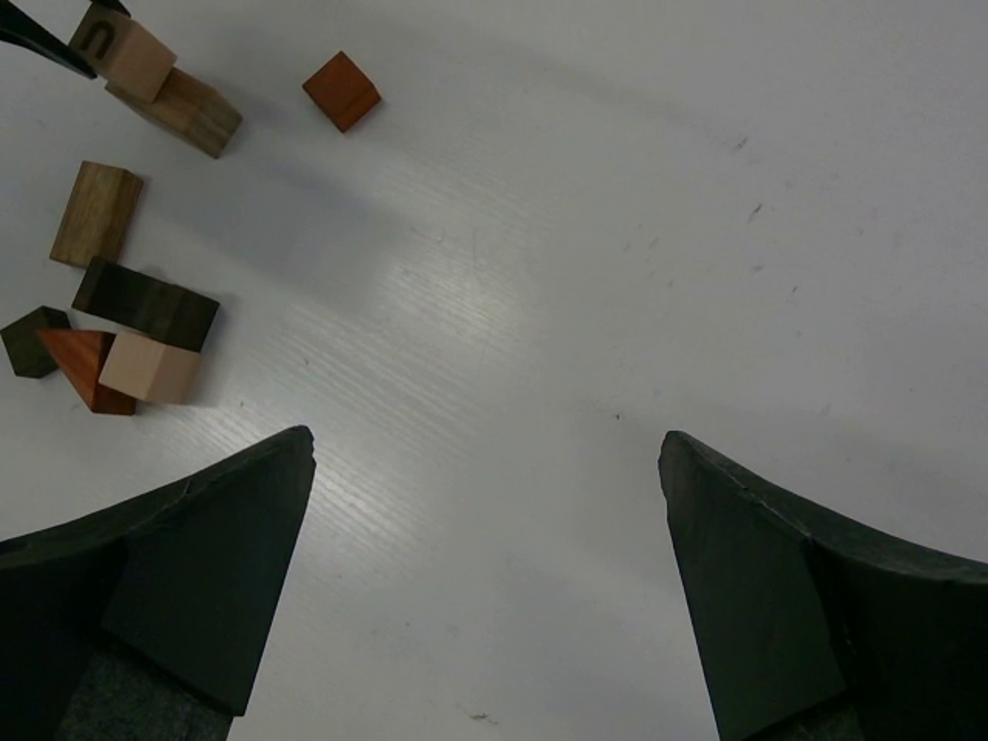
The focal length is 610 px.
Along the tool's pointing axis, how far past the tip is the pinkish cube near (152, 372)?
10.7 centimeters

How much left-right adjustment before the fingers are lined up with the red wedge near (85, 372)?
left 20.9 centimeters

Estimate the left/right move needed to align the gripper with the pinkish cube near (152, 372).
left 17.2 centimeters

